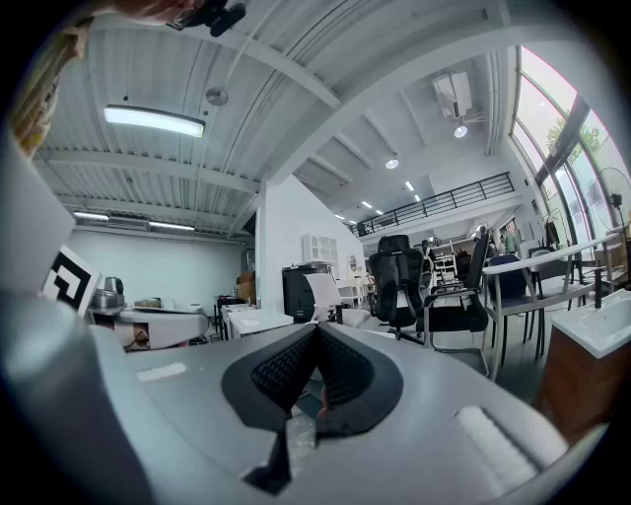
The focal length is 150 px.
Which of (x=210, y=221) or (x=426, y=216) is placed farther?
(x=426, y=216)

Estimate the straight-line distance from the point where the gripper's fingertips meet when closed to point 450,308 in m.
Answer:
1.156

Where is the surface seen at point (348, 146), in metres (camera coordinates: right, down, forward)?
(1.141, -3.758, 4.673)

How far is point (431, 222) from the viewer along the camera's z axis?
4.373 metres

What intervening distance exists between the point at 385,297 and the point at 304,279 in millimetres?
943

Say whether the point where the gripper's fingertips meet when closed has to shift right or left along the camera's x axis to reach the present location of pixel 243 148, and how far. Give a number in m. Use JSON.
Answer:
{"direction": "left", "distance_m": 0.995}

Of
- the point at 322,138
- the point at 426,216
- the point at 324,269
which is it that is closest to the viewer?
the point at 322,138

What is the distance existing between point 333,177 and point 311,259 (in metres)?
4.597

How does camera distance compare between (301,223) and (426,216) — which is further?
(426,216)

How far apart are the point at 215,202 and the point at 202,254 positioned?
2.071m

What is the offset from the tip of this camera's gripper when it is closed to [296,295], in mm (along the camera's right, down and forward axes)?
(-253, 514, 1718)

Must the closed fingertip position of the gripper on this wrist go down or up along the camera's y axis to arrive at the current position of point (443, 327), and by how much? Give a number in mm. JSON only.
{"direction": "down", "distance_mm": 433}

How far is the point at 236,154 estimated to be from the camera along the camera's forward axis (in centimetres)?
174.3

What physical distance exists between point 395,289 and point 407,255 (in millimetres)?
319

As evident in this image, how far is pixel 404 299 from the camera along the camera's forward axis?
1.178 m

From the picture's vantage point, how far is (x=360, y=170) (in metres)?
6.021

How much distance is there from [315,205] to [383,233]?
3276mm

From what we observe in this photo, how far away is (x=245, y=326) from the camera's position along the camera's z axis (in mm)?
1048

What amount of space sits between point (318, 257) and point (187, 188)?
3145 mm

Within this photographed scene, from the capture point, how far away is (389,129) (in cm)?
378.7

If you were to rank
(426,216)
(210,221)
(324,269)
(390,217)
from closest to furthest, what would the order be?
(324,269)
(210,221)
(426,216)
(390,217)

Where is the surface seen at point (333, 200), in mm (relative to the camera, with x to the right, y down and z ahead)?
(840, -2484, 7167)

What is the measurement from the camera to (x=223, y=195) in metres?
2.661

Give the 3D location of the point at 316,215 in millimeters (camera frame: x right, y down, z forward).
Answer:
(3, -958, 3996)

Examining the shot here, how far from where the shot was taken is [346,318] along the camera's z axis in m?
1.272

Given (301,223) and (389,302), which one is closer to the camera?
(389,302)

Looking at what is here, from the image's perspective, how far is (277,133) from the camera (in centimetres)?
154.7
